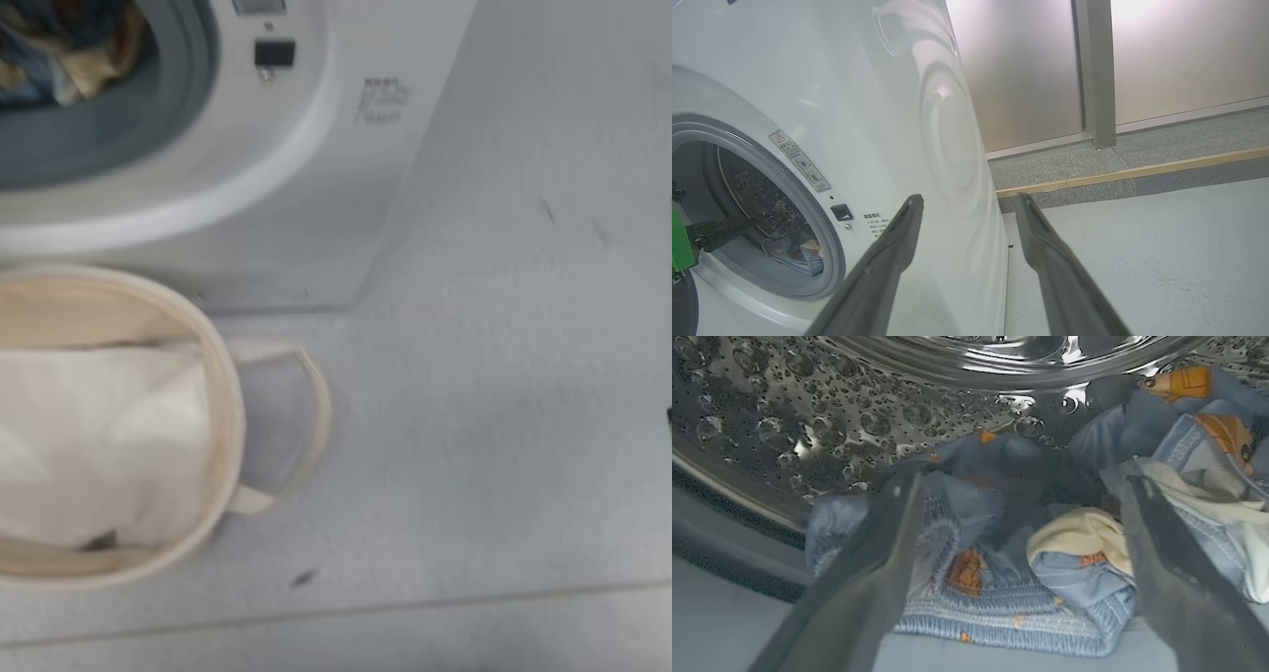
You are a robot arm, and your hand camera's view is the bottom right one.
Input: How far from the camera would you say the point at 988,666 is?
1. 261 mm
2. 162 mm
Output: 1
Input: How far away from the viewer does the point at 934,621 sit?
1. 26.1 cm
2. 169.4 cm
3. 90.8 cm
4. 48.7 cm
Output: 1
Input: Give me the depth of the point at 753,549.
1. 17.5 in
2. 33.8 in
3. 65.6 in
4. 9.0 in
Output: 4
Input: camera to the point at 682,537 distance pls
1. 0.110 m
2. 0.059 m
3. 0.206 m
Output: 3
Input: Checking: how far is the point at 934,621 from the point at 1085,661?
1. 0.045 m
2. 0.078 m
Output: 2
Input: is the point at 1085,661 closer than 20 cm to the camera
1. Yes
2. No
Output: 2
